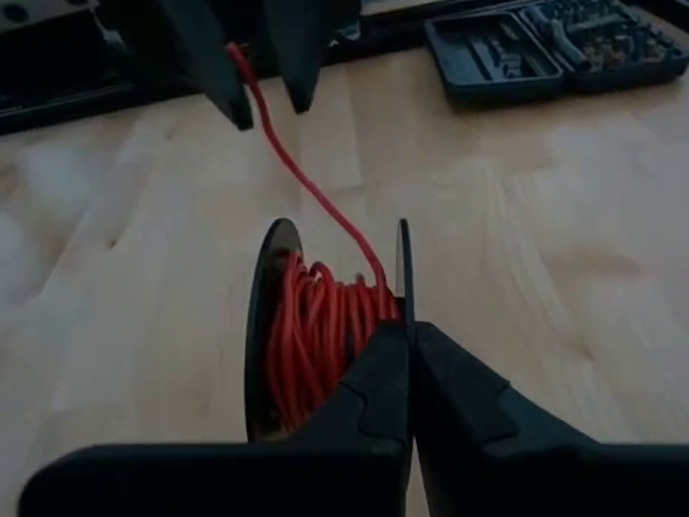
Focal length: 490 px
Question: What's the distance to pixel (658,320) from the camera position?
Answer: 21.0 cm

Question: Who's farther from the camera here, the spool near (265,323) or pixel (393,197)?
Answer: Pixel (393,197)

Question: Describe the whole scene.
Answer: A black spool wrapped with red wire sits over a light wooden surface, with dark gripper fingers at its side. Another dark gripper at the top has the loose end of the wire, which stretches up from the spool. An open black case with small tool pieces lies in the upper right.

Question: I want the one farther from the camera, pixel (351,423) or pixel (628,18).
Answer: Pixel (628,18)

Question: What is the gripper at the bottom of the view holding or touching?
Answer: The side of a black spool

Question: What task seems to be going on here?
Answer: Red wire is being unwound from or wound onto a spool using two grippers.

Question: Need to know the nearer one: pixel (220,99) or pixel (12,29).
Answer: Pixel (220,99)

